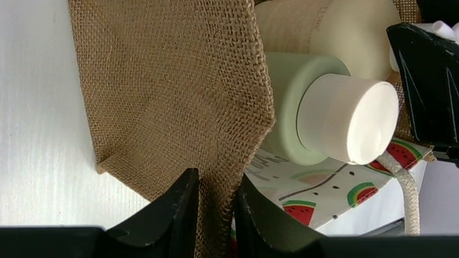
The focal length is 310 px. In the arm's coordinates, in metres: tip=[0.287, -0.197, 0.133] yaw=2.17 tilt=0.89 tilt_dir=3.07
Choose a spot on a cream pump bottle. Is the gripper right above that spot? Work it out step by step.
Cream pump bottle: pixel (333, 22)
Going straight down, the gripper lands at: (122, 135)
Error right in the picture ≈ 0.101 m
Error up in the picture ≈ 0.080 m
Picture right, in the arm's axes = (cos(yaw), sin(yaw)) = (cos(2.17), sin(2.17)) = (-0.564, 0.826)
Picture up, in the arm's axes = (-sin(yaw), cos(yaw)) = (-0.826, -0.564)
Move = error right × picture right + error up × picture up = 0.101 × (-0.564, 0.826) + 0.080 × (-0.826, -0.564) = (-0.123, 0.038) m
Target = tip + move = (0.287, -0.197) + (-0.123, 0.038) = (0.164, -0.159) m
Distance to move = √((-0.123)² + 0.038²) = 0.129 m
Lined up (within 0.02 m)? 0.129 ≥ 0.02, so no
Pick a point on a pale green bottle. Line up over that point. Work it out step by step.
Pale green bottle: pixel (325, 116)
Going straight down, the gripper lands at: (122, 135)
Error right in the picture ≈ 0.055 m
Error up in the picture ≈ 0.026 m
Picture right, in the arm's axes = (cos(yaw), sin(yaw)) = (cos(2.17), sin(2.17)) = (-0.564, 0.826)
Picture up, in the arm's axes = (-sin(yaw), cos(yaw)) = (-0.826, -0.564)
Move = error right × picture right + error up × picture up = 0.055 × (-0.564, 0.826) + 0.026 × (-0.826, -0.564) = (-0.052, 0.031) m
Target = tip + move = (0.287, -0.197) + (-0.052, 0.031) = (0.235, -0.166) m
Distance to move = √((-0.052)² + 0.031²) = 0.061 m
Lined up before the move (within 0.02 m)? 0.061 ≥ 0.02, so no
